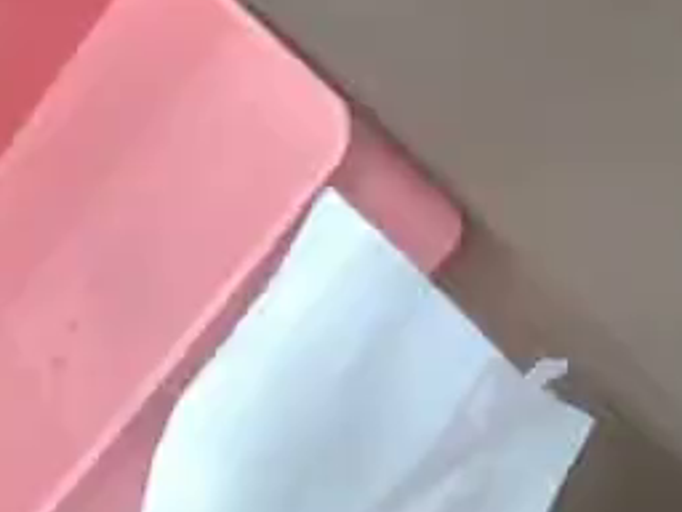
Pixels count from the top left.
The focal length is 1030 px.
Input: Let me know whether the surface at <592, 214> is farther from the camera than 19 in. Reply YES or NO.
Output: NO
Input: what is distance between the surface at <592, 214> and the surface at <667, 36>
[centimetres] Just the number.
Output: 6
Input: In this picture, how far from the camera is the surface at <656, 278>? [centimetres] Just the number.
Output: 33
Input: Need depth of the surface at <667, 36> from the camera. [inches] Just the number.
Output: 14
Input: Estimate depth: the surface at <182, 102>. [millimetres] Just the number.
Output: 447
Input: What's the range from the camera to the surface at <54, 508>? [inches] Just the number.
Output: 12
